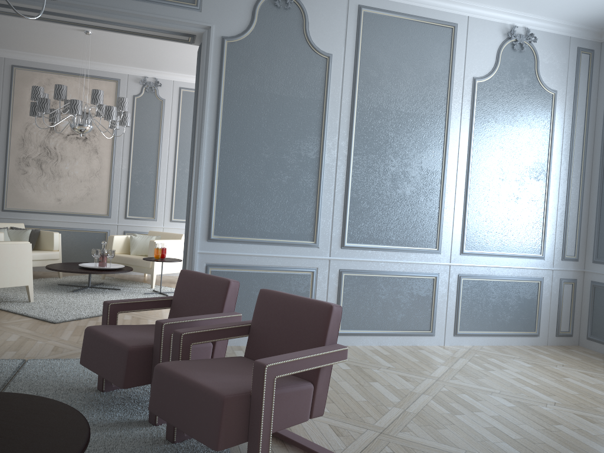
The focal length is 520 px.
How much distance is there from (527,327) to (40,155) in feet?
19.6

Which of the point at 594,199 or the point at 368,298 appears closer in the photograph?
the point at 368,298

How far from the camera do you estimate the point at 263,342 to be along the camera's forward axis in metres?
2.29

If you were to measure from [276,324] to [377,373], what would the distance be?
1.33 meters

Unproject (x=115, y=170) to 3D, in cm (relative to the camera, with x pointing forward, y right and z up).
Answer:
(693, -247, 62)

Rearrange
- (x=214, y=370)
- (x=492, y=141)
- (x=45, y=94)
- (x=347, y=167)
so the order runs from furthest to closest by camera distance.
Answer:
(x=45, y=94)
(x=492, y=141)
(x=347, y=167)
(x=214, y=370)

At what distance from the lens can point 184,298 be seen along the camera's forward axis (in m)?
2.80

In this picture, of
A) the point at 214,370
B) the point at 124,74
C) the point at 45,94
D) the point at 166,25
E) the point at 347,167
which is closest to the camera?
the point at 214,370

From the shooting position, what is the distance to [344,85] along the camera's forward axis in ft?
12.9

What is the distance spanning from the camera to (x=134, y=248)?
6.41 m

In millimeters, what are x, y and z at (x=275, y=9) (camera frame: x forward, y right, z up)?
(3771, -189, 1497)

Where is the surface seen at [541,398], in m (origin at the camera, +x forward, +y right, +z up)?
(3.07, 1.41, -1.06)

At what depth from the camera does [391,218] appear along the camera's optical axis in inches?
160

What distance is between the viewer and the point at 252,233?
3.77 meters

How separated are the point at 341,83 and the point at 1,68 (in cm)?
489

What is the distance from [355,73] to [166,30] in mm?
1400

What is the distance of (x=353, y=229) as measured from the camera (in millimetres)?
3980

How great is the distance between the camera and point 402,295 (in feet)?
13.5

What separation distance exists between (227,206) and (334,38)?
58.6 inches

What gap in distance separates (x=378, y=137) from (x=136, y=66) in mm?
4153

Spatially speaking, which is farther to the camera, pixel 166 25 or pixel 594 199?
pixel 594 199

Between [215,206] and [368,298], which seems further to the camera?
[368,298]

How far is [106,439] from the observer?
2123 mm
